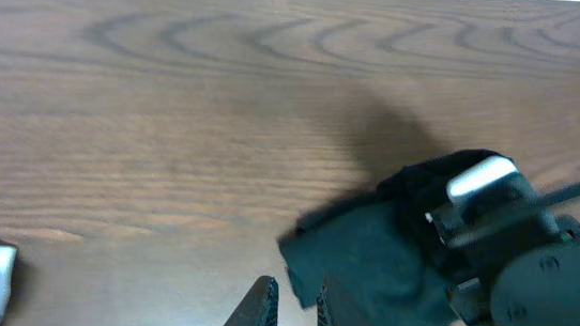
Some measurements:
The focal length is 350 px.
Prompt: Compare the depth of the point at (248,35) and the black garment located at (368,270); which is closer to the camera?
Response: the black garment located at (368,270)

Prompt: how much behind the point at (463,192) is the point at (325,26)
(in centimetres) Roughly is fine.
Response: about 30cm

Prompt: please estimate depth for the point at (119,53)
(in centimetres) Roughly is fine.
Response: about 43cm

